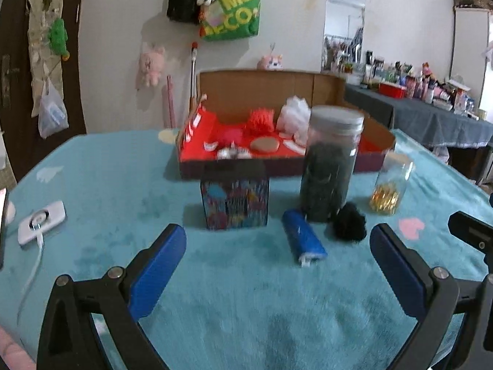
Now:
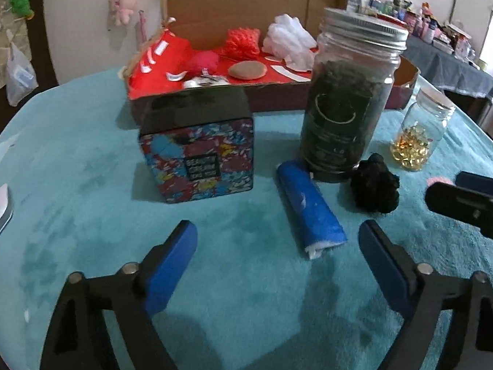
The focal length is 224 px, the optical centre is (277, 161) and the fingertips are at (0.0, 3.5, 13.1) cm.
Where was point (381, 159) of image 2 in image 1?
[353, 205]
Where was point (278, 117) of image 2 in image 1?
[285, 180]
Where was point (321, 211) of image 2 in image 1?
[310, 238]
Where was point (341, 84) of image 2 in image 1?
[322, 157]
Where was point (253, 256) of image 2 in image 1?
[264, 263]
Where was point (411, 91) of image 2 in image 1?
[384, 156]
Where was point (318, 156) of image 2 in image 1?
[310, 204]
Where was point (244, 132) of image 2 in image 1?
[263, 187]
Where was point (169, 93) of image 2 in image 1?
[209, 160]
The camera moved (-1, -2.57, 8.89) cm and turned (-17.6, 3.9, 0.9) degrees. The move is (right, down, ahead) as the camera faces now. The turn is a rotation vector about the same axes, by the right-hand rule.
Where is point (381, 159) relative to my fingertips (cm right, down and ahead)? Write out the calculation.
Match in image 1: (353, 205)
Lens distortion: small
Corrected for the turn = (353, 205) rotated by (17.6, -3.9, -0.9) degrees = (336, 134)
Shift in x = 336 - 381 = -45 px
Pixels from centre = 336 - 277 = 59 px
Depth = (focal length · move right - pixels from centre · move ahead) / shift = (224 · (-1) - 59 · 8.89) / (-45) = (-224 - 524.51) / (-45) = -748.51 / (-45) = 16.6 cm
Right of the camera ≈ 8.4 cm
Down from the camera ≈ -0.2 cm
Offset = (right, down, depth) - fingertips = (8.4, -0.2, 16.6) - (0.0, 3.5, 13.1) = (8.4, -3.7, 3.5) cm
Would closing now pinch that exact spot? no
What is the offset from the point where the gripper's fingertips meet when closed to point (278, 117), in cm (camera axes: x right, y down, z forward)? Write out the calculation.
Match in image 1: (285, 180)
Lens distortion: small
Corrected for the turn = (285, 180) rotated by (17.6, -3.9, -0.9) degrees = (269, 110)
Shift in x = 269 - 278 = -9 px, too small to triangulate
Depth ≈ 24.0 cm
Right of the camera = (x - centre x) · depth / focal length = (278 - 277) · 24.0 / 224 = 0.1 cm
Down from the camera = (y - centre y) · depth / focal length = (117 - 161) · 24.0 / 224 = -4.7 cm
Offset = (right, down, depth) - fingertips = (0.1, -4.7, 24.0) - (0.0, 3.5, 13.1) = (0.1, -8.2, 10.9) cm
Would closing now pinch that exact spot? no
